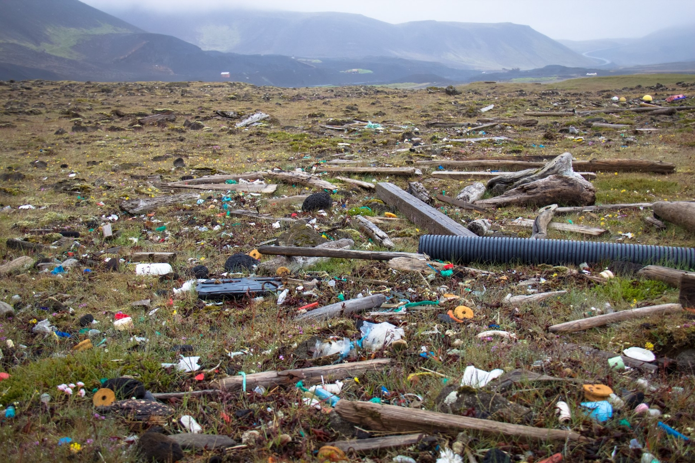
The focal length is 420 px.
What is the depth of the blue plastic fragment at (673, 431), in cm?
200.0
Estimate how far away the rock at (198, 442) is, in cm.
219.3
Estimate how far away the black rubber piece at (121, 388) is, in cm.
262.7
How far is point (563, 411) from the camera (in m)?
2.148
